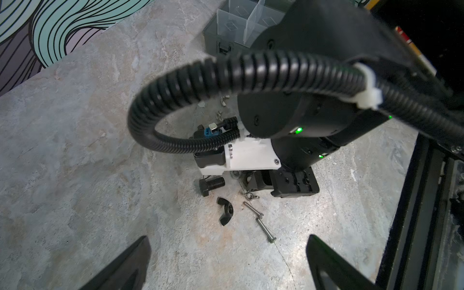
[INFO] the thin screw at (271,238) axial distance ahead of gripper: 103 mm
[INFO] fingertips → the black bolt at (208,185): 172 mm
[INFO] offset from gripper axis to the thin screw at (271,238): 65 mm right, 142 mm down
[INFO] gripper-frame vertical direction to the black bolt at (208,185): down
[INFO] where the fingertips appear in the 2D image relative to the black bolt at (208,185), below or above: below
